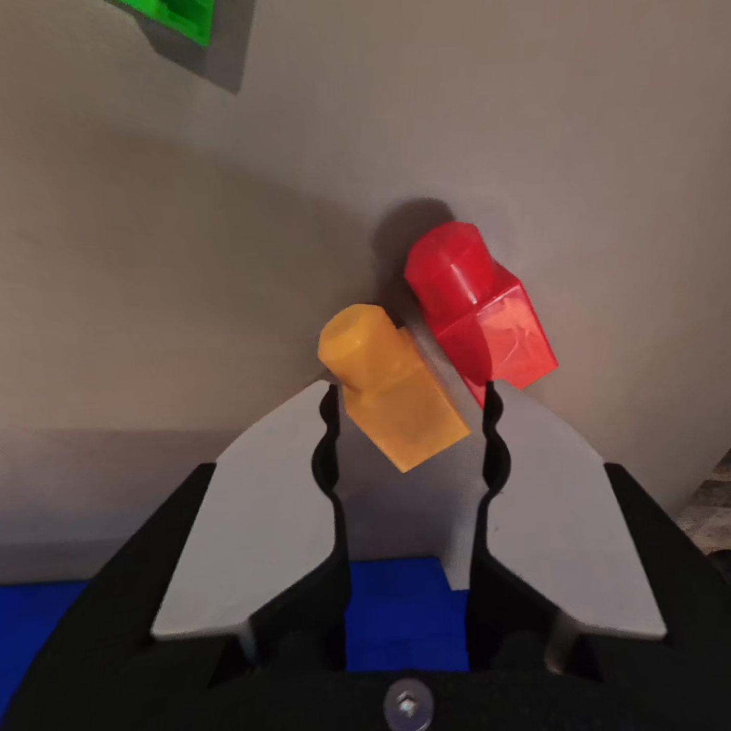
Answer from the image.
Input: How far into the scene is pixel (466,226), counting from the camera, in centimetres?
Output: 12.9cm
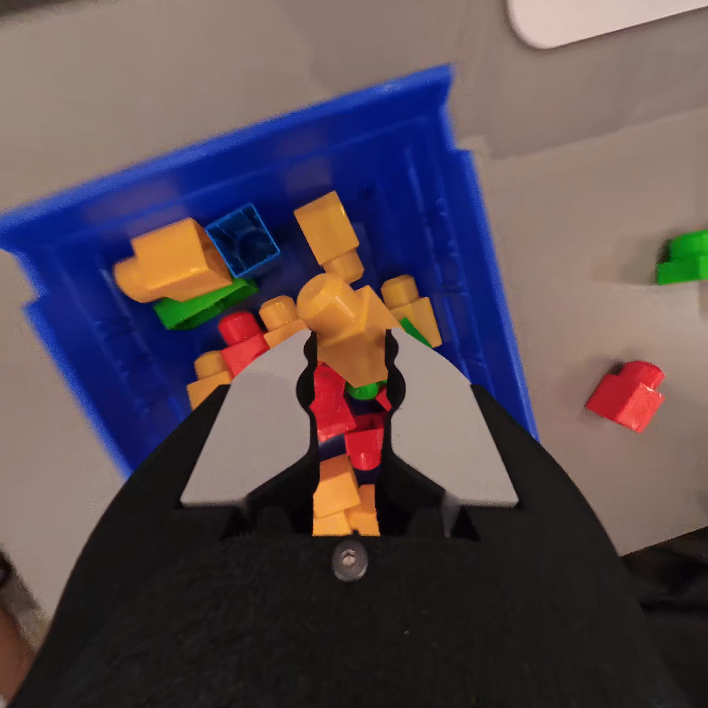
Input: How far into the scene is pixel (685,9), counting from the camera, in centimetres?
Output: 22.3cm
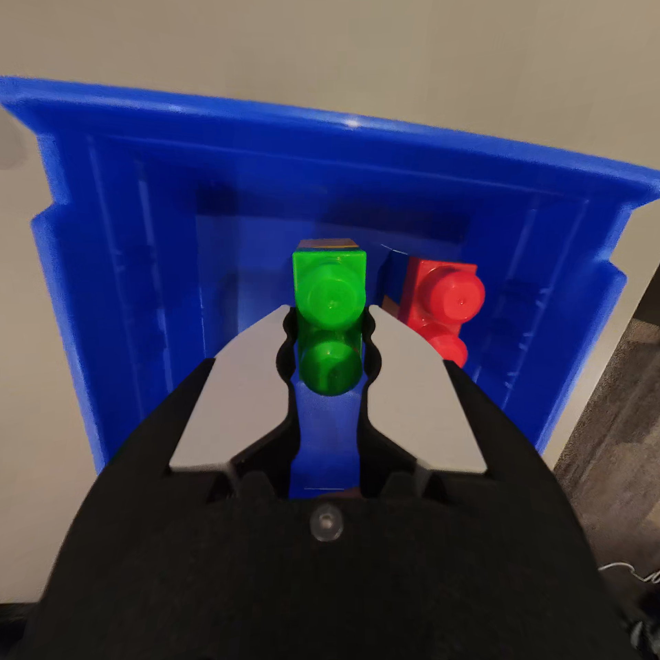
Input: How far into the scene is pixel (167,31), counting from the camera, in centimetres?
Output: 14.8cm
